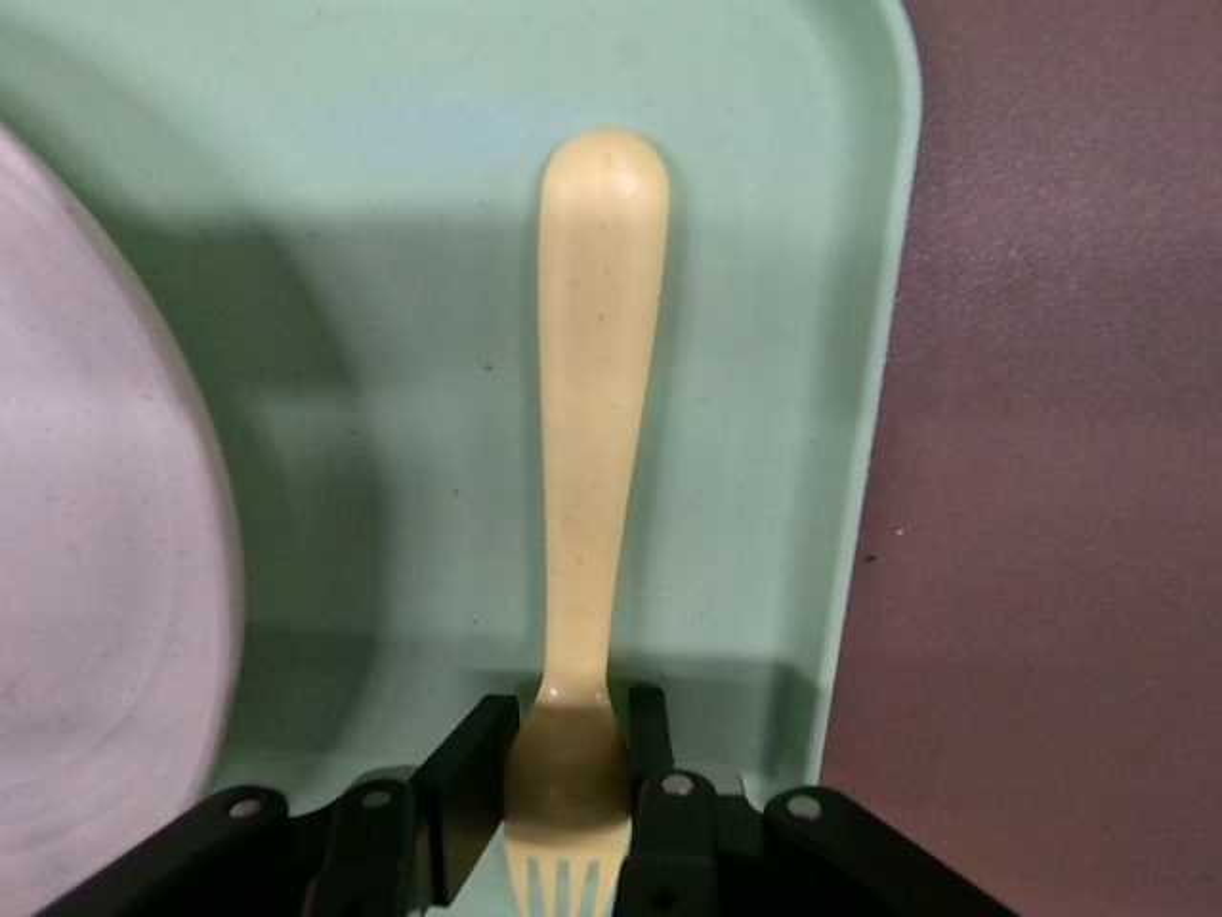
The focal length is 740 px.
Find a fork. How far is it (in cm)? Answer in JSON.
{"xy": [604, 209], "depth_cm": 11.5}
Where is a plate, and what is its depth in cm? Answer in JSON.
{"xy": [117, 516], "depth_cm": 14.7}
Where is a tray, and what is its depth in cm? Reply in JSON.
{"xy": [312, 172], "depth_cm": 13.0}
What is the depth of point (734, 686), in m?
0.149
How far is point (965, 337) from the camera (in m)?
0.132
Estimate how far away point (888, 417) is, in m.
0.136
